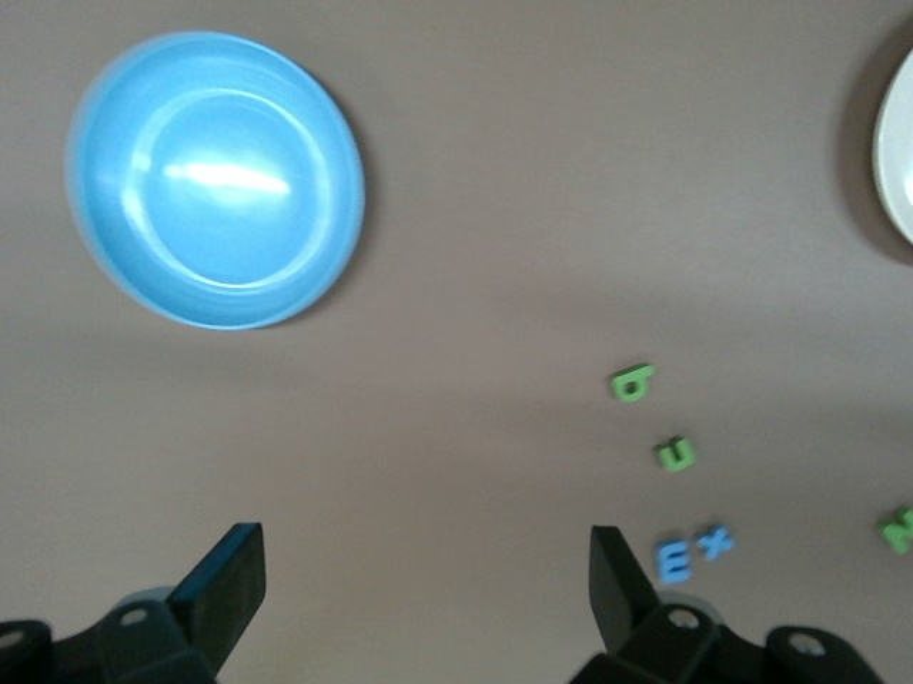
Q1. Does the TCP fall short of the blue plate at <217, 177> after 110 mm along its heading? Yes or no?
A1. yes

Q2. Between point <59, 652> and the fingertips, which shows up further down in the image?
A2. Point <59, 652> is further down in the image.

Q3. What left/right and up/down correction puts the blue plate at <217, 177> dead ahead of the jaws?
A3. Slide 166 mm left and 165 mm up.

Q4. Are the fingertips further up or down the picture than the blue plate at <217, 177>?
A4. In the picture, the fingertips appear further down.

